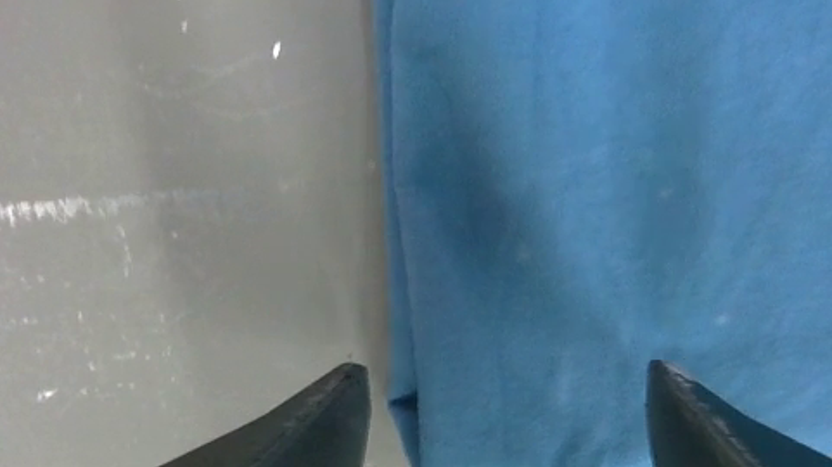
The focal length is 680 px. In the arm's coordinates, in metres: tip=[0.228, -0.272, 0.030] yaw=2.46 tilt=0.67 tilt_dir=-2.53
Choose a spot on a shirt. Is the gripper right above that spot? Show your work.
Shirt: pixel (665, 135)
Spot straight below the gripper: (503, 377)
Gap right in the image ≈ 0.037 m
Gap up in the image ≈ 0.052 m
Image right, in the arm's axes = (cos(yaw), sin(yaw)) = (cos(2.46), sin(2.46)) = (-0.777, 0.630)
Image up, in the arm's axes = (-sin(yaw), cos(yaw)) = (-0.630, -0.777)
Move = gap right * image right + gap up * image up = 0.037 * (-0.777, 0.630) + 0.052 * (-0.630, -0.777) = (-0.062, -0.017) m
New position = tip + move = (0.228, -0.272) + (-0.062, -0.017) = (0.166, -0.289) m
Distance to move = sqrt((-0.062)^2 + (-0.017)^2) = 0.064 m
Lined up (within 0.02 m)? 0.064 >= 0.02, so no
